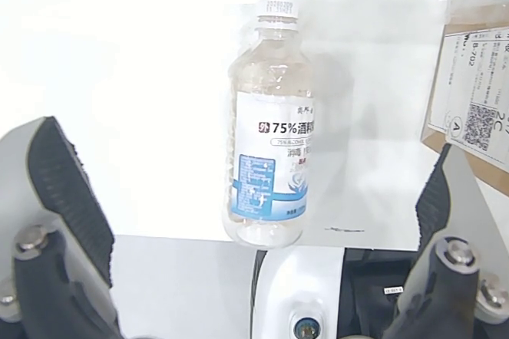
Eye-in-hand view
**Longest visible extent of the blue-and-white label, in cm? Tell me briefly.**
Probably 8.8 cm.

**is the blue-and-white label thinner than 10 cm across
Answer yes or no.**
Yes.

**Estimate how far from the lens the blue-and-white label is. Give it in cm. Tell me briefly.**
24.6 cm.

